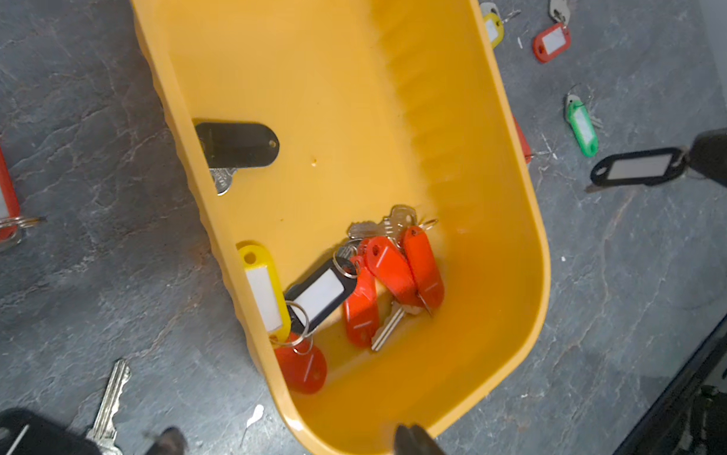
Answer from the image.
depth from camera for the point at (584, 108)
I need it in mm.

378 millimeters

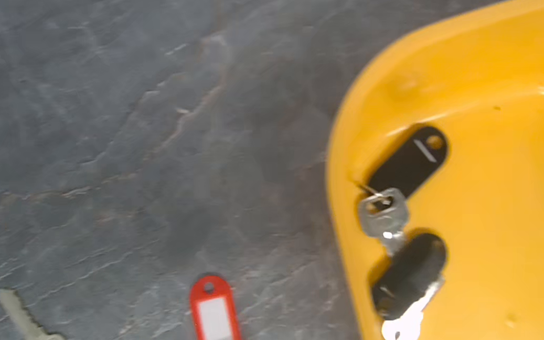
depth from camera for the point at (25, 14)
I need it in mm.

215 millimeters

